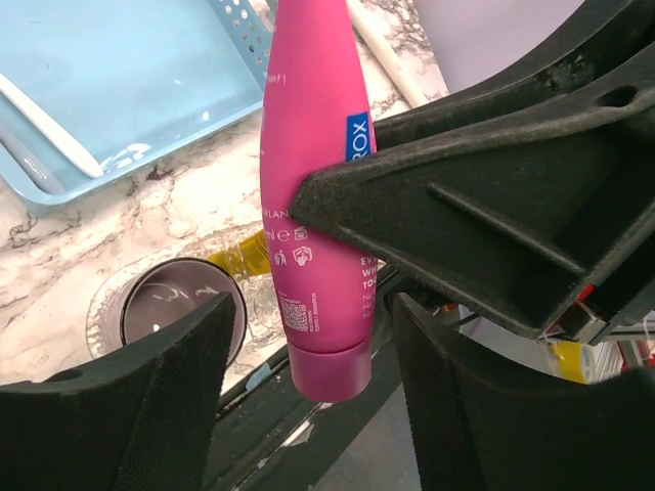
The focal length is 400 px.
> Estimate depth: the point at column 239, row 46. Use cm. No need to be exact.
44
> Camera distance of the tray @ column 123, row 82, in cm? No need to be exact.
36
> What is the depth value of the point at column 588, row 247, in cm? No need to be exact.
11
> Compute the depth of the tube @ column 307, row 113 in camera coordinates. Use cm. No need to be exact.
10
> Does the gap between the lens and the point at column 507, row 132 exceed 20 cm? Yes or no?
No
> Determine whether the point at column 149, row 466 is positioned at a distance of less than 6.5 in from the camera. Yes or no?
Yes
